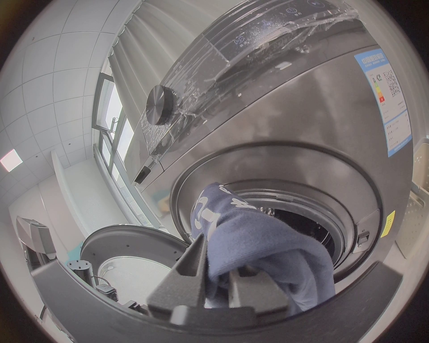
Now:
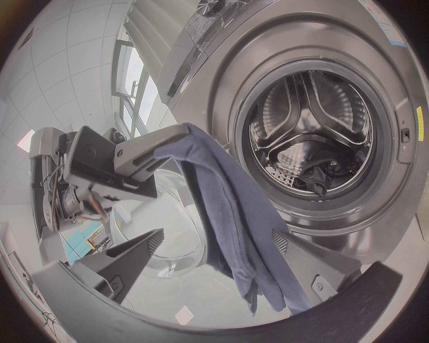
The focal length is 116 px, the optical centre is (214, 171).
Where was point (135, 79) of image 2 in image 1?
[114, 116]
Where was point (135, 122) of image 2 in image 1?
[114, 158]
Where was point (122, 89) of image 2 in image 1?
[103, 122]
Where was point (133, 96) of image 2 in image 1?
[113, 131]
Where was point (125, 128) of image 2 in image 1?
[103, 162]
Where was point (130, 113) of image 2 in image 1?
[109, 148]
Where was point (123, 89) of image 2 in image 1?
[103, 123]
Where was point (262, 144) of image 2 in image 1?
hidden
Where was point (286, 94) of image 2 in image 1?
hidden
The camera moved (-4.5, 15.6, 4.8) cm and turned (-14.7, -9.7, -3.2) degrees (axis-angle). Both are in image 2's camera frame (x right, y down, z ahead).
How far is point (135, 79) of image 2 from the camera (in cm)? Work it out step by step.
Same point in image 1: (114, 116)
Lens distortion: too large to triangulate
Depth ≈ 145.9 cm
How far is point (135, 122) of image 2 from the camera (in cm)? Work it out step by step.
Same point in image 1: (114, 158)
Lens distortion: too large to triangulate
Depth ≈ 221.5 cm
